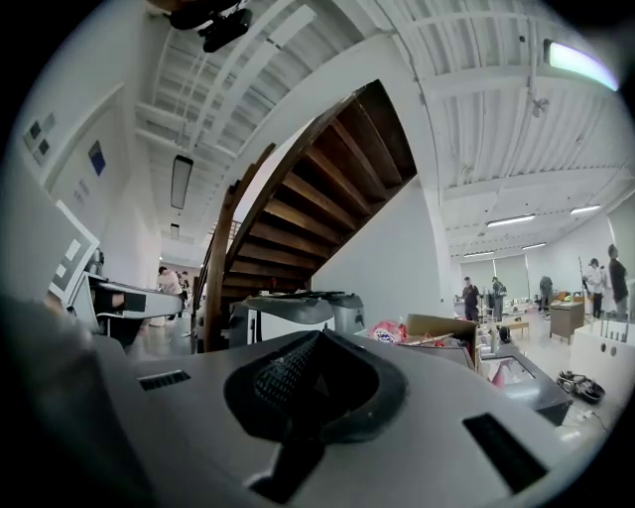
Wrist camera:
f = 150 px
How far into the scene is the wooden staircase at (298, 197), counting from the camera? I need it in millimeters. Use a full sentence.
In camera coordinates, the wooden staircase at (298, 197) has a depth of 1374 mm.

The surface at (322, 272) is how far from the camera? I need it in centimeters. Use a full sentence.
The camera sees the surface at (322, 272) at a depth of 237.8 cm.

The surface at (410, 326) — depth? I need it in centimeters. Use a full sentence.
The surface at (410, 326) has a depth from the camera of 110.2 cm.

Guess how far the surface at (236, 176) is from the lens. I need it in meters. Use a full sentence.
The distance between the lens and the surface at (236, 176) is 1.619 m.

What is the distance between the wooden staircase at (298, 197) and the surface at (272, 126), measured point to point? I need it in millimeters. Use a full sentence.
A straight line from the wooden staircase at (298, 197) to the surface at (272, 126) would be 694 mm long.

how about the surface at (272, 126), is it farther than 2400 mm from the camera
no

